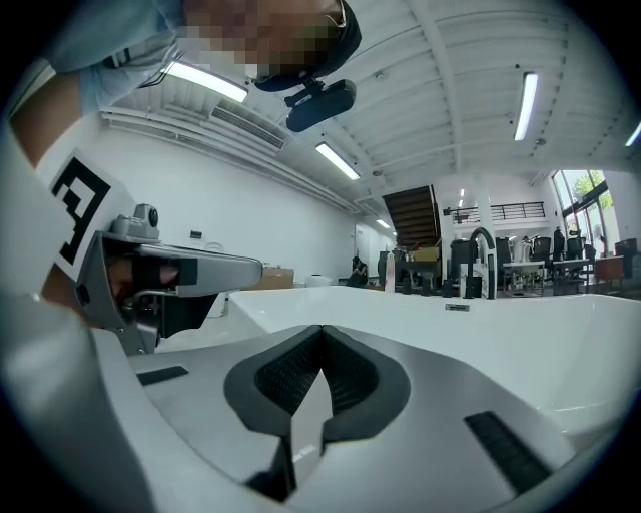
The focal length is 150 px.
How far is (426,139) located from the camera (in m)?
2.003

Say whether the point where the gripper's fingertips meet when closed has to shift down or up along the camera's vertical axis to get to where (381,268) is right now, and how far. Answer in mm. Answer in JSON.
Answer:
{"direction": "down", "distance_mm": 314}

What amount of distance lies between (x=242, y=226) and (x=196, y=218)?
0.828 metres

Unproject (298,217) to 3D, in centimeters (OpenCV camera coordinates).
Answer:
(-56.4, -85.3, 359.7)

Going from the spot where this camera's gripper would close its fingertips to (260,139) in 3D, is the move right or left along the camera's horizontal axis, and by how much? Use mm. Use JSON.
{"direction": "left", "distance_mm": 1011}

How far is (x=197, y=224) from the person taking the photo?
2064mm

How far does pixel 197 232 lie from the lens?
203.2 cm

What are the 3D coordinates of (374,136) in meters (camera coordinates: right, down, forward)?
(0.909, -2.039, 2.197)

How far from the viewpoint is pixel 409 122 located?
1.754m

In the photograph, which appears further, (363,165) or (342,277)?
(342,277)

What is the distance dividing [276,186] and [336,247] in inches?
94.05

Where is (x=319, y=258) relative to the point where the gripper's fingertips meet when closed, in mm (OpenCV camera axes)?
(-52, 80, 3923)

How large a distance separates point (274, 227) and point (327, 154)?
1773 millimetres

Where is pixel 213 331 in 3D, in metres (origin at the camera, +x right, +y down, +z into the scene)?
(-1.110, 0.802, 1.257)

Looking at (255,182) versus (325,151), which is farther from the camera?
(255,182)

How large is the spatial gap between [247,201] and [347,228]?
3.264 meters

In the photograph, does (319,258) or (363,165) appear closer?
(363,165)

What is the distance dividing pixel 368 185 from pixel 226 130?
11.376ft

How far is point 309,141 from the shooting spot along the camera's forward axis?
2.442 metres

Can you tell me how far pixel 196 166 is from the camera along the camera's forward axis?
1.988 m

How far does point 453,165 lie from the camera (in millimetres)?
2424

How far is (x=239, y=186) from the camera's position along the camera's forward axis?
259.1cm

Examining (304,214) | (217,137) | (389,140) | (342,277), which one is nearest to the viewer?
(217,137)

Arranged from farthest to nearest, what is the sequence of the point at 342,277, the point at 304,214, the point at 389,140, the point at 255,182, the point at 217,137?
the point at 342,277, the point at 304,214, the point at 255,182, the point at 389,140, the point at 217,137

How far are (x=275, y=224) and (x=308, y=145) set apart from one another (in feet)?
5.584

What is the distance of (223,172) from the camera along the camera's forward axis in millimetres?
2355

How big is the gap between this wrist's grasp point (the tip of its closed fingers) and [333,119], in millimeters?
2803
